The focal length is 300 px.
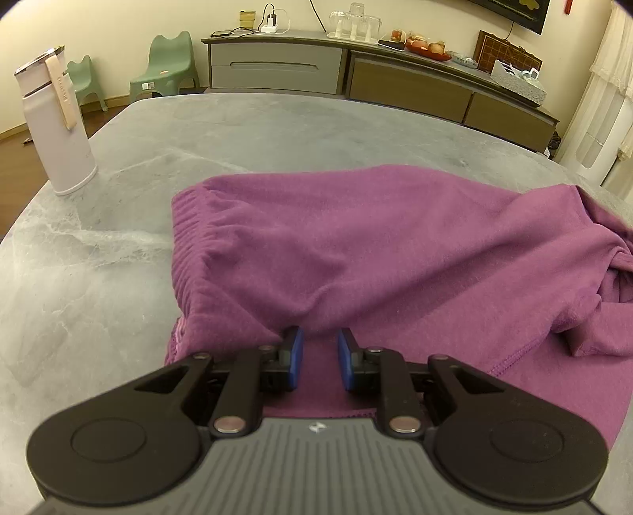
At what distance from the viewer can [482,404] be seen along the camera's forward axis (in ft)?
0.212

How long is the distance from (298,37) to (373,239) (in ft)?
4.402

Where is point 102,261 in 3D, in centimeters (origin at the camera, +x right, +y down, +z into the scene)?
(-18.5, -0.6, 20.3)

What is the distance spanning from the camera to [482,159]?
38.6 centimetres

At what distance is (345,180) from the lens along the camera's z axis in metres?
0.232

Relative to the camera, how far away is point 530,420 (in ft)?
0.178

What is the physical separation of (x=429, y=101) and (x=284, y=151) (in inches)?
48.68

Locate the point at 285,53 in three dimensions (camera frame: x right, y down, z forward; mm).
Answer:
(-157, -988, 1091)

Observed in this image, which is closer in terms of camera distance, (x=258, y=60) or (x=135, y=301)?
(x=135, y=301)

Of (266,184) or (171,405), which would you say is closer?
(171,405)

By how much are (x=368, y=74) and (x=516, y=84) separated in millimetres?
768

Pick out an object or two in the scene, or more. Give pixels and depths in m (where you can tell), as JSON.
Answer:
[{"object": "white kettle-like jug", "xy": [55, 123]}, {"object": "purple fleece garment", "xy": [356, 246]}, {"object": "grey marble table", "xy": [119, 246], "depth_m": 0.215}, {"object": "long low sideboard", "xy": [356, 75], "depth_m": 1.140}]

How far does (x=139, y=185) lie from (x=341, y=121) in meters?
0.284

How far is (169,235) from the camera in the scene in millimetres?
228

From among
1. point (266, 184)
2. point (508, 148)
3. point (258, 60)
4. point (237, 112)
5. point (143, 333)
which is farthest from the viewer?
point (258, 60)

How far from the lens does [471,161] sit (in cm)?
37.1

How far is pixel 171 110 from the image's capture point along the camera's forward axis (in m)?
0.389

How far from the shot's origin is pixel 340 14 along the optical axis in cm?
103.2
